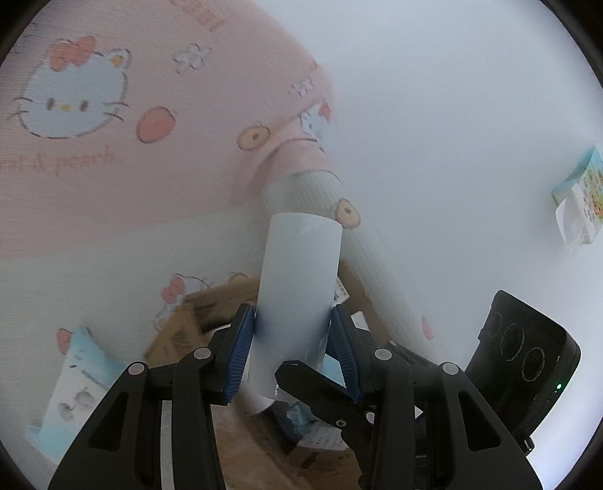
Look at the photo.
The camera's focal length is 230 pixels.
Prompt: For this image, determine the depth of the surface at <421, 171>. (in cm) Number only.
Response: 44

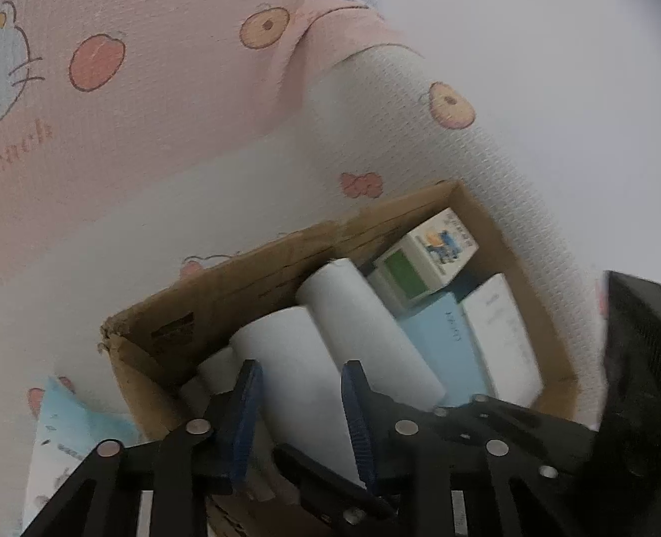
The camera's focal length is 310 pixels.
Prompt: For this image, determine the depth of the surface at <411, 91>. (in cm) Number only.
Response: 27

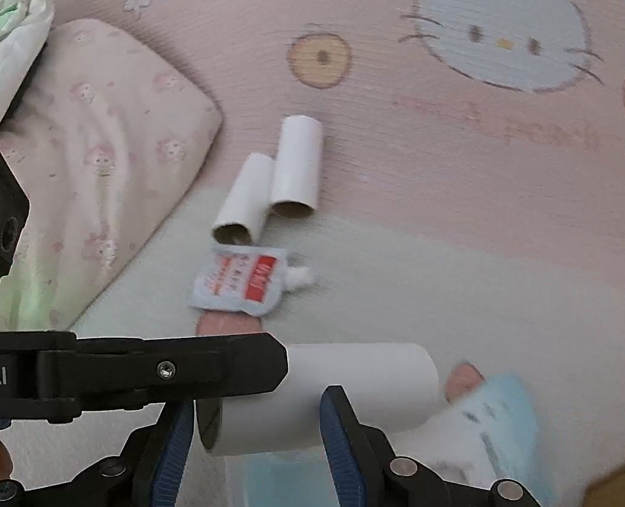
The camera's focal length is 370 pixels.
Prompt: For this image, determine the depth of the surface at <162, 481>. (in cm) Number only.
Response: 7

